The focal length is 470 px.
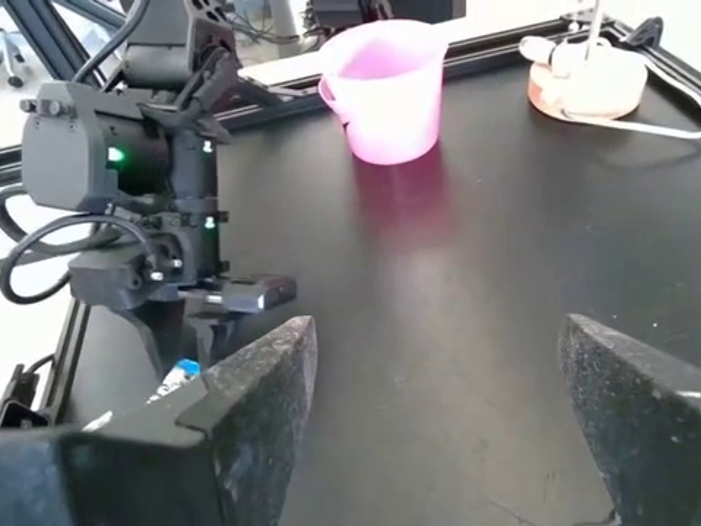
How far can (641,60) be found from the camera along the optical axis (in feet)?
1.805

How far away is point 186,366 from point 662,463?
36.7cm

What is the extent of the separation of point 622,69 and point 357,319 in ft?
1.441

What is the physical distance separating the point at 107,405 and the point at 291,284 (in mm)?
194

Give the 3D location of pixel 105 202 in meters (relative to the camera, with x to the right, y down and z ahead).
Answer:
(-0.147, -0.037, 0.300)

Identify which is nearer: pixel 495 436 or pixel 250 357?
pixel 250 357

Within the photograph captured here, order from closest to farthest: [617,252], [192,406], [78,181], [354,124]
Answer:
1. [192,406]
2. [78,181]
3. [617,252]
4. [354,124]

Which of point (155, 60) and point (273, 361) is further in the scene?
point (155, 60)

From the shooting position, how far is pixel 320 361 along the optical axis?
1.319 feet

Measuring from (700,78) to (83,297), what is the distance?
0.681m

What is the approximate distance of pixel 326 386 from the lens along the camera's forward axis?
386mm

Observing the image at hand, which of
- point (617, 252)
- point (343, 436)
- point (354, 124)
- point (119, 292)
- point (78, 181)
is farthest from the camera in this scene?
point (354, 124)

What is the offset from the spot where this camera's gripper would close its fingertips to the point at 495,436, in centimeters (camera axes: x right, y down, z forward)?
(8.4, 10.6, 22.3)

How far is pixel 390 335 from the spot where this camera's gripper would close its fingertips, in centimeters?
30.1

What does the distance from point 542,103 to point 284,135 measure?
0.339m

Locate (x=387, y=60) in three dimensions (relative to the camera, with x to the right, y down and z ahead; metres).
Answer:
(0.047, -0.248, 0.575)

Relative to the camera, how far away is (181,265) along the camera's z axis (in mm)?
331

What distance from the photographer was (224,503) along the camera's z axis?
6.4 cm

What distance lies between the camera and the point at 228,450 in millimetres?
64

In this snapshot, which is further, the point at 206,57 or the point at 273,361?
the point at 206,57

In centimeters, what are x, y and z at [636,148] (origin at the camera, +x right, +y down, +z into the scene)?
(32.0, -12.9, 50.0)

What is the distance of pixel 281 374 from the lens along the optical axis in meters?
0.082

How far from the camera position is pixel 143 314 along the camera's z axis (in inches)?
13.83

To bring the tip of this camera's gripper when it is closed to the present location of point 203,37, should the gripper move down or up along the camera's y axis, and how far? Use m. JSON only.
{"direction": "up", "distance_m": 0.173}

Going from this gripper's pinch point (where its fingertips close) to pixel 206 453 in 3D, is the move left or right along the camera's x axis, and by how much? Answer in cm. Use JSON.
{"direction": "left", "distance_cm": 3.8}

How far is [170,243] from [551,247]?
0.327m

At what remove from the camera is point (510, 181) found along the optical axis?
50.4 cm
